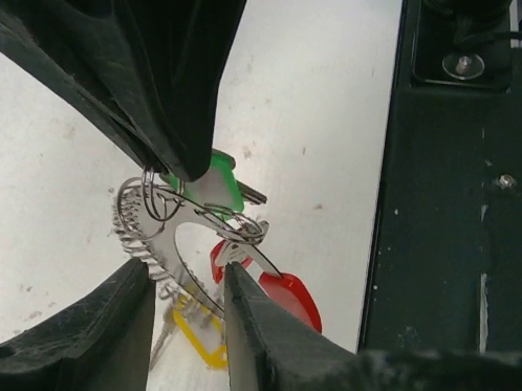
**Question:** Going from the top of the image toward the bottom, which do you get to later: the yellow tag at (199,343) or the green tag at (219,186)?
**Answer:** the yellow tag

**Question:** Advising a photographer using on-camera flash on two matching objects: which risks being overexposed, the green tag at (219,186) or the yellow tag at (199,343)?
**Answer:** the green tag

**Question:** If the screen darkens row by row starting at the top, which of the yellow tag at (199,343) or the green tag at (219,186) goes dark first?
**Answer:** the green tag

